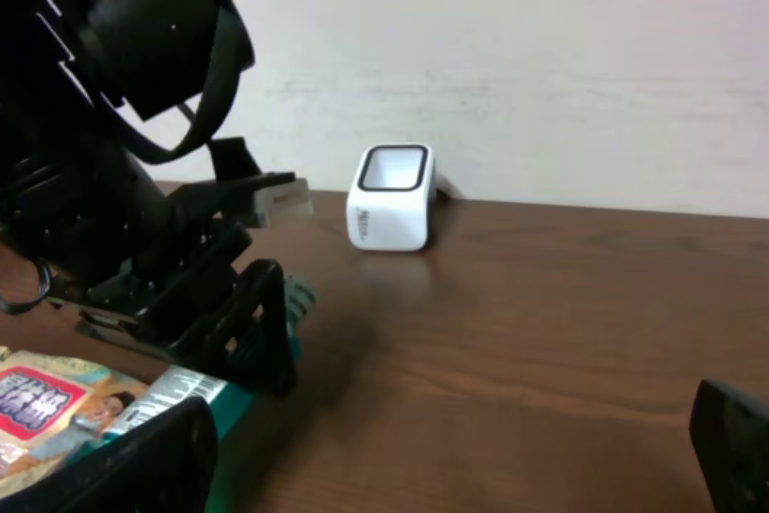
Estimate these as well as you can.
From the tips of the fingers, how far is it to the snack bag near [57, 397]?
32.4 centimeters
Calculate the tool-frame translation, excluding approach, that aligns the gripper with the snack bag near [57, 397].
left 24.7 centimeters, then down 13.3 centimeters
